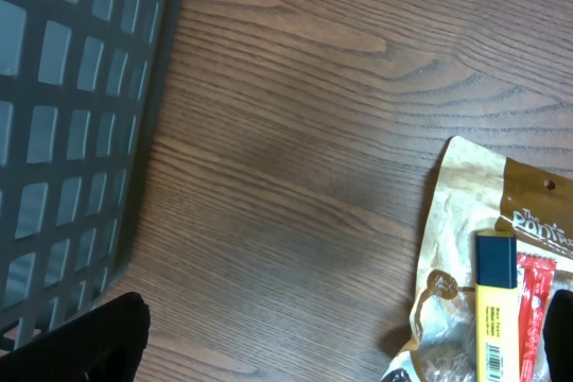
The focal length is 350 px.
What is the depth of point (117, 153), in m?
0.215
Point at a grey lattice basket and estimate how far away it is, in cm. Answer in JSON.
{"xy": [73, 57], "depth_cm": 15.6}
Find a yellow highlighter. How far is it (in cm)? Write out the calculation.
Location: (496, 243)
Endpoints: (477, 306), (519, 305)
Apparent span = sqrt((519 - 477)^2 + (306 - 305)^2) = 42 px
True span ≈ 2.6 cm
Depth = focal length * true span / apparent span = 350 * 2.6 / 42 = 21.7 cm
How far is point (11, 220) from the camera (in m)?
0.147
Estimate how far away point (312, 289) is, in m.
0.280
